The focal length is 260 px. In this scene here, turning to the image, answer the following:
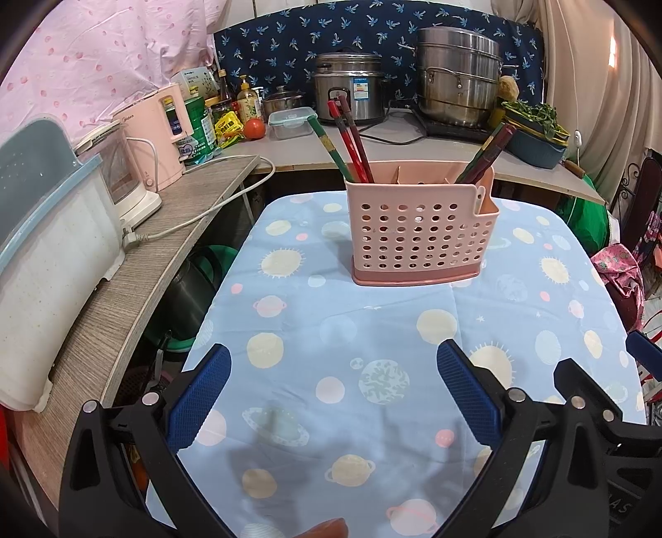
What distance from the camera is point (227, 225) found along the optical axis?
0.657 m

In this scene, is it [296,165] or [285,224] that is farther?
[296,165]

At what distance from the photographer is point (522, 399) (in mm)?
57

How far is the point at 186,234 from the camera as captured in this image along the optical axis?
1.137ft

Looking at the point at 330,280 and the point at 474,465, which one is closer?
the point at 474,465

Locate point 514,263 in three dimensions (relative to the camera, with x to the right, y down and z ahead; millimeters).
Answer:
(285, -7, 324)

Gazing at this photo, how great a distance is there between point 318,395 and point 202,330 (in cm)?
18.0

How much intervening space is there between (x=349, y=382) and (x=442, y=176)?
0.261m

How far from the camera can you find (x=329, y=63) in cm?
60.2

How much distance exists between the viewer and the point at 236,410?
227 millimetres

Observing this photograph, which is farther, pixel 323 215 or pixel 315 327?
pixel 323 215

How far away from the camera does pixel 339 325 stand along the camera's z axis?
29.4 cm

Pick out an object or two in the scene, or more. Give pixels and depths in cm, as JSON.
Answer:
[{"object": "bench", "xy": [372, 352], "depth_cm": 26.4}]

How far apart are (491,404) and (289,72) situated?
1.212 m

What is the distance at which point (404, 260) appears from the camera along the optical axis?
299 mm

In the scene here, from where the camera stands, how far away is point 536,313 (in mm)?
257

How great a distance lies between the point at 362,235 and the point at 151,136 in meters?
0.539

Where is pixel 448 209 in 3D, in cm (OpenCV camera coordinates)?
(12.2, -6.2, 24.3)
